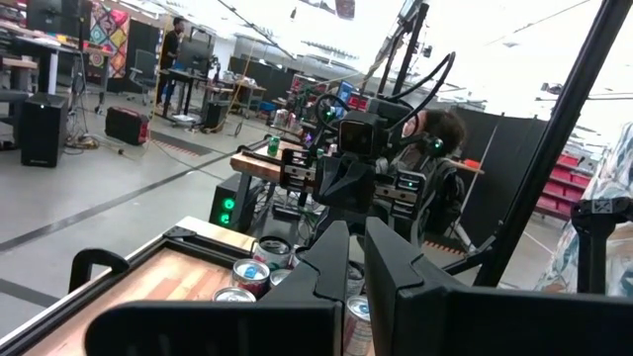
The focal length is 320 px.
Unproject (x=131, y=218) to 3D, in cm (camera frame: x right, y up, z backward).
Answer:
(-149.9, -29.9, -254.4)

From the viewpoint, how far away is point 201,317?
0.035 m

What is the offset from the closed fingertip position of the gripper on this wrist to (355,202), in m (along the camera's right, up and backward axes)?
(0.033, -0.006, -0.263)

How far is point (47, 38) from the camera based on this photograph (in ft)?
11.841

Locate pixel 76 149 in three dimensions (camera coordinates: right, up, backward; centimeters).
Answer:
(-272.0, 34.7, -356.5)

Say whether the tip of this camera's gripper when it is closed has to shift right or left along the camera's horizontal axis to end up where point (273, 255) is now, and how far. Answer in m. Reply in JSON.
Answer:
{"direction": "left", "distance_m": 0.078}

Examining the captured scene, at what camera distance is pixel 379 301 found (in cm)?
7.9

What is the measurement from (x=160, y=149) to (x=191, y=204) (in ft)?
5.652

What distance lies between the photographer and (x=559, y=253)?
2.614 meters

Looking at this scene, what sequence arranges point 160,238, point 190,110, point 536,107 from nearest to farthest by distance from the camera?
point 160,238
point 536,107
point 190,110

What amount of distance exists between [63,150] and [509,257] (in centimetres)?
404.8

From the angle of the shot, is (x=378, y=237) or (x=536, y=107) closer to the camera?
(x=378, y=237)

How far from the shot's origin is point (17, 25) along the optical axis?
3503 millimetres

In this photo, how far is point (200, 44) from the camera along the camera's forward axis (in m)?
5.147

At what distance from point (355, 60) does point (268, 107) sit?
1.628 metres

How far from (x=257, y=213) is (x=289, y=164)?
2.461 meters

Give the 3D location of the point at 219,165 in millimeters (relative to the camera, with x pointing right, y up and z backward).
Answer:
(-1385, 210, -4461)

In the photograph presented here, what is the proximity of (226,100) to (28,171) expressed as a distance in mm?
3198

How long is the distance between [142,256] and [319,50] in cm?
481.4

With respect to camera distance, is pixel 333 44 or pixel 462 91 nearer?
pixel 462 91

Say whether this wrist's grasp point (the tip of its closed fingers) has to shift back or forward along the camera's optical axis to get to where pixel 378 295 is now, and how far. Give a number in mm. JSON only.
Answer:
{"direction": "back", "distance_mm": 30}

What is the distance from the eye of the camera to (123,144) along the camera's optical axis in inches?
163.65

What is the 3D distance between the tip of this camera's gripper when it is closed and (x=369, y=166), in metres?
0.266

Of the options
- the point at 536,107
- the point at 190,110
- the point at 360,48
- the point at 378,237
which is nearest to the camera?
the point at 378,237

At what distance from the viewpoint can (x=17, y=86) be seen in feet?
10.416

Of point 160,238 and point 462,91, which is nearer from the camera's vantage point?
point 160,238

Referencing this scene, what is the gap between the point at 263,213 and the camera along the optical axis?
283.3cm
